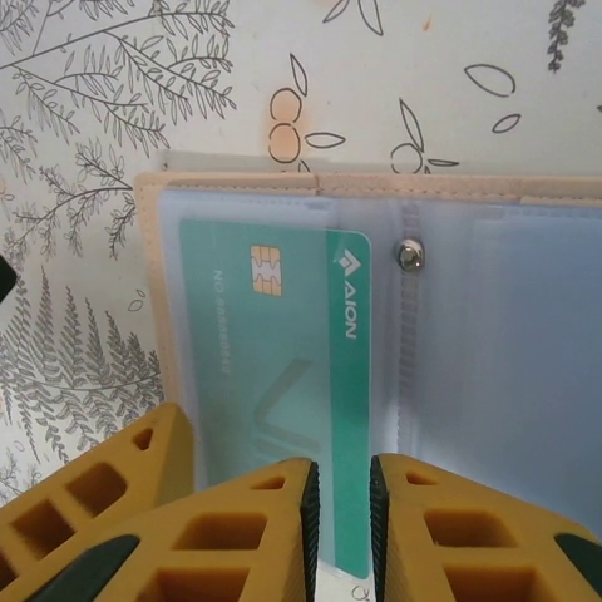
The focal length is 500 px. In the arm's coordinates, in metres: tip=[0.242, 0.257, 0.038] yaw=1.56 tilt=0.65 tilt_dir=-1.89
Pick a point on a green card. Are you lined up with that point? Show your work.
Green card: pixel (272, 364)
Where the gripper would land if it went straight down: (392, 440)
Offset right in the image ~ -0.022 m
Offset up in the image ~ 0.017 m
Image right, in the arm's axes = (cos(yaw), sin(yaw)) = (cos(1.56), sin(1.56)) = (0.011, 1.000)
Image up, in the arm's axes = (-sin(yaw), cos(yaw)) = (-1.000, 0.011)
Move = offset right * image right + offset up * image up = -0.022 * (0.011, 1.000) + 0.017 * (-1.000, 0.011) = (-0.017, -0.022) m
New position = tip + move = (0.242, 0.257) + (-0.017, -0.022) = (0.225, 0.235) m
Length of the move = sqrt((-0.017)**2 + (-0.022)**2) = 0.028 m
Lined up (within 0.02 m)? 0.028 >= 0.02, so no
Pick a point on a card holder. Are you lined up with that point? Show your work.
Card holder: pixel (592, 376)
Where the gripper would land if it went straight down: (392, 440)
Offset right in the image ~ 0.036 m
Offset up in the image ~ 0.021 m
Image right, in the arm's axes = (cos(yaw), sin(yaw)) = (cos(1.56), sin(1.56)) = (0.011, 1.000)
Image up, in the arm's axes = (-sin(yaw), cos(yaw)) = (-1.000, 0.011)
Move = offset right * image right + offset up * image up = 0.036 * (0.011, 1.000) + 0.021 * (-1.000, 0.011) = (-0.021, 0.036) m
New position = tip + move = (0.242, 0.257) + (-0.021, 0.036) = (0.221, 0.293) m
Length of the move = sqrt((-0.021)**2 + 0.036**2) = 0.042 m
Lined up (within 0.02 m)? 0.042 >= 0.02, so no
